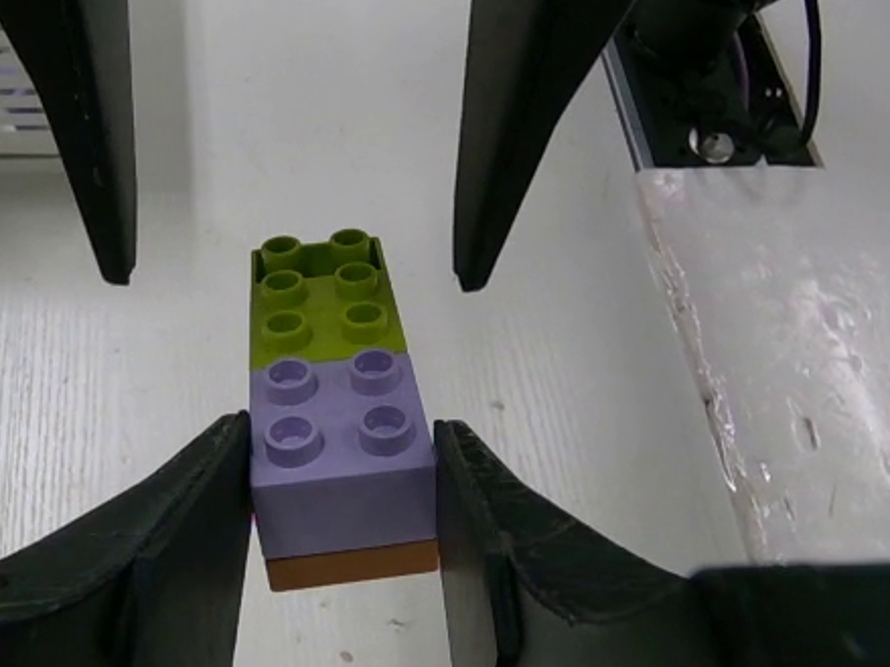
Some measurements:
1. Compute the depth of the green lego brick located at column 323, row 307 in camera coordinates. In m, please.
0.17m
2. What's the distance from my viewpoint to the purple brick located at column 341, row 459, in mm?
135mm
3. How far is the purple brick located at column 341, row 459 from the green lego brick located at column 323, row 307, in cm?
5cm
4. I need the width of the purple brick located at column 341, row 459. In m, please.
0.03m
